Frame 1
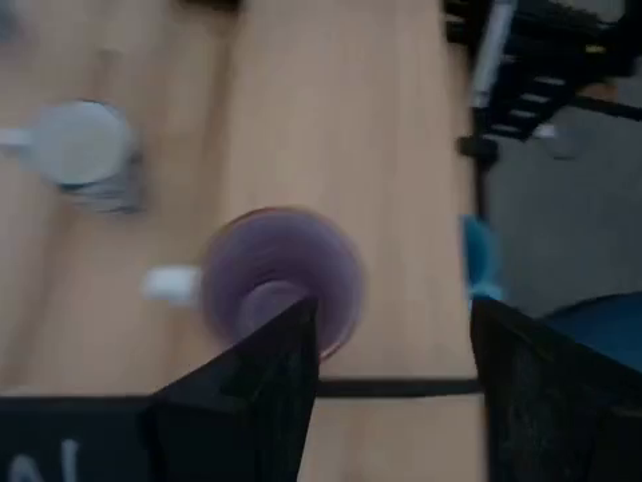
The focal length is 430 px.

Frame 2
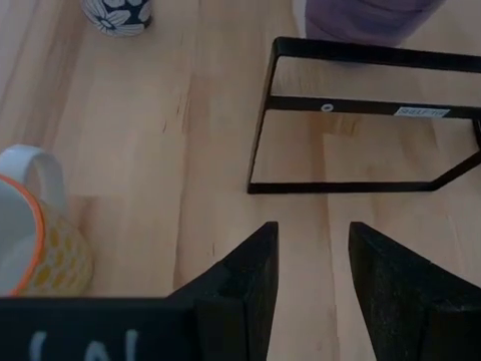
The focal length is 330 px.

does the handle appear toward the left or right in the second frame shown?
left
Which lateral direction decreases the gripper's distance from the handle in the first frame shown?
left
